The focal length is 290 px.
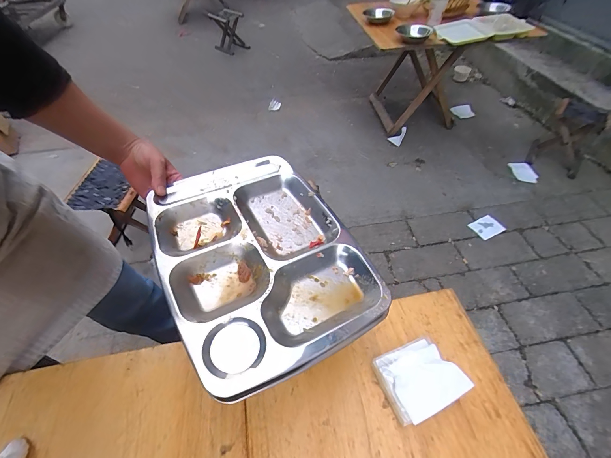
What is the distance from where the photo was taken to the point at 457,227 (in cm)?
129.3

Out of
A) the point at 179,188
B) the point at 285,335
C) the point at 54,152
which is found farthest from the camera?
the point at 54,152

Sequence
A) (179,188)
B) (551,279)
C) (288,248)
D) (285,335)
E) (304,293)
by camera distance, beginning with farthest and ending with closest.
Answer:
(551,279) → (179,188) → (288,248) → (304,293) → (285,335)

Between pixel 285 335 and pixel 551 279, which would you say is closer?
pixel 285 335

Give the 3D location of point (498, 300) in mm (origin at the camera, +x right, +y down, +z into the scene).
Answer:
(709, 262, 1080)

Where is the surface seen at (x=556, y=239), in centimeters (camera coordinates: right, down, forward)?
(108.0, 4.3, 126.3)

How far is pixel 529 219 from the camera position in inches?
52.33

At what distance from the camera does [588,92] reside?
2.01 meters

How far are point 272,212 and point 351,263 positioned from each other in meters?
0.16

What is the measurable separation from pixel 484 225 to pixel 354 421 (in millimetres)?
1168

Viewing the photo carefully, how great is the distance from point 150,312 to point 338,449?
527 mm

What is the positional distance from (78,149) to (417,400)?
228.0 cm

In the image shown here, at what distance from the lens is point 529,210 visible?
1.37 m

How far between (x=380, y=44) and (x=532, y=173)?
104.2 centimetres

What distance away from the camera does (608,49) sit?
175.3 cm

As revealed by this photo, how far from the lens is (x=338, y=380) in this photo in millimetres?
449

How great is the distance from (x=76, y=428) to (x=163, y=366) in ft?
0.44

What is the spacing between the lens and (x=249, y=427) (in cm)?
41.6

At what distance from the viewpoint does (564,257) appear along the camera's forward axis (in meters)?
1.21

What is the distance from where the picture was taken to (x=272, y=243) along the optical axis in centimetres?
44.4

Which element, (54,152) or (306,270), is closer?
(306,270)

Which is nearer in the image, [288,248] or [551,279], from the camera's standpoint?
[288,248]

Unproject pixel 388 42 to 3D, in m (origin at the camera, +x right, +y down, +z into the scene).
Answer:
(0.404, -0.903, 1.423)
